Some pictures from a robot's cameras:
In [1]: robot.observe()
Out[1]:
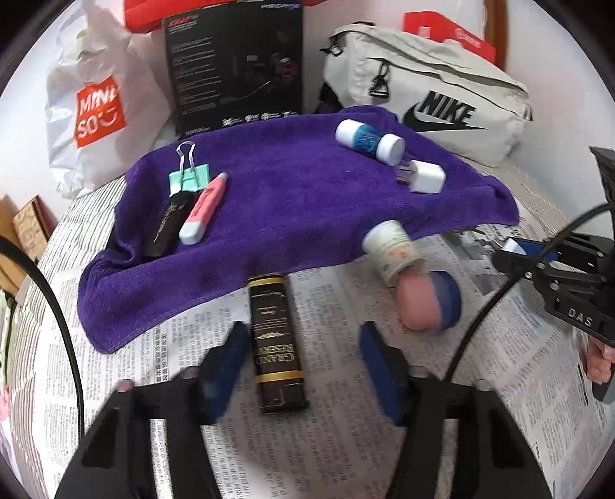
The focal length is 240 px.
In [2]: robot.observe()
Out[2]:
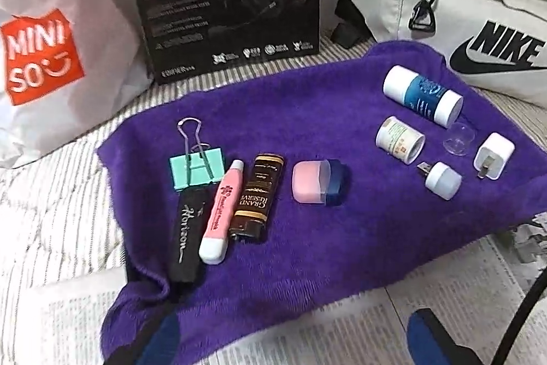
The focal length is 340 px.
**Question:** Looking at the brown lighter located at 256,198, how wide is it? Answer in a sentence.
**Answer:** For the brown lighter located at 256,198, the width is 24 mm.

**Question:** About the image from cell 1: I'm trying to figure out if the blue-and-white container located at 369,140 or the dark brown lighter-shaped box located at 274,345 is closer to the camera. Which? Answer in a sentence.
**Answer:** Comparing the blue-and-white container located at 369,140 with the dark brown lighter-shaped box located at 274,345, the nearer to the camera is the dark brown lighter-shaped box.

